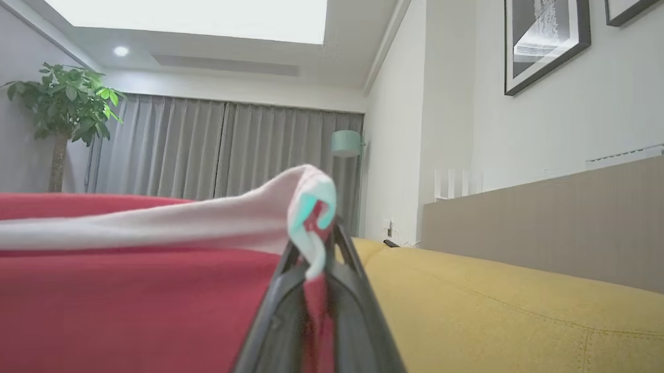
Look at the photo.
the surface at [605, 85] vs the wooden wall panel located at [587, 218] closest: wooden wall panel located at [587, 218]
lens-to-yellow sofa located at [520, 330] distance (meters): 0.4
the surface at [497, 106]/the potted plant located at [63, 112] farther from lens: potted plant located at [63, 112]
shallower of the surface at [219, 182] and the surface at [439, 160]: surface at [439, 160]
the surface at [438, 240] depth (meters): 1.4
